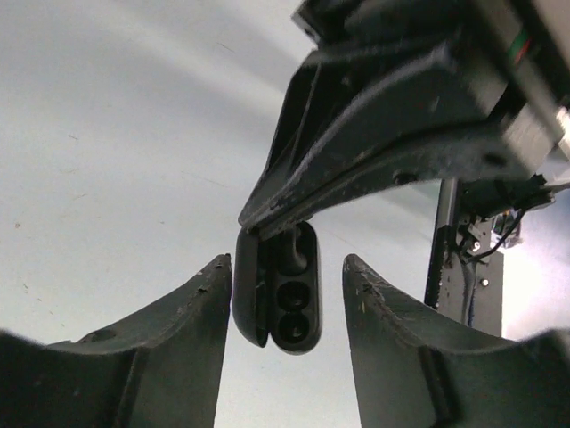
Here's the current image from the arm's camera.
What depth does the camera see the black charging case at (295, 308) at (centimeters)? Roughly is fine. Don't use digits.
eighteen centimetres
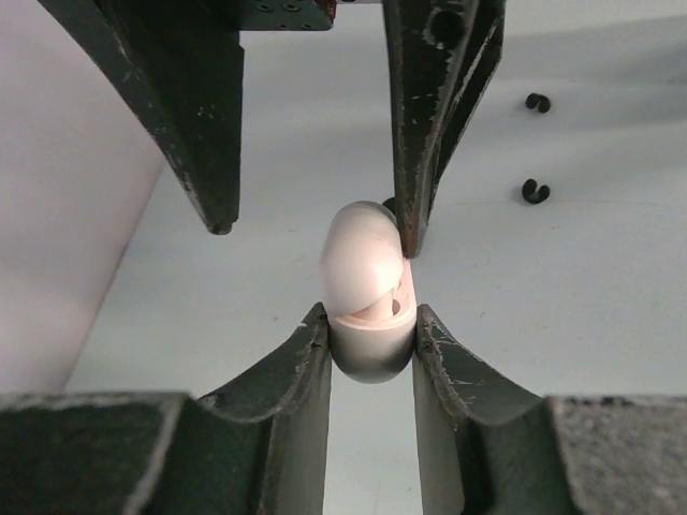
What depth does the camera see the open white case at (369, 311) at (centimeters)? Roughly is fine. Don't use digits.
twelve centimetres
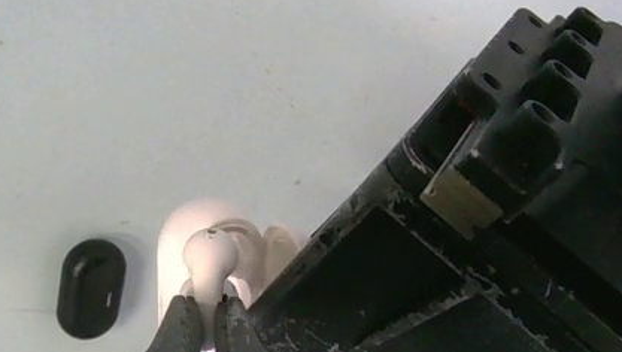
What depth does the camera see the small white earbud at (214, 255) at (centimeters)? Roughly is fine. Don't use digits.
fourteen centimetres
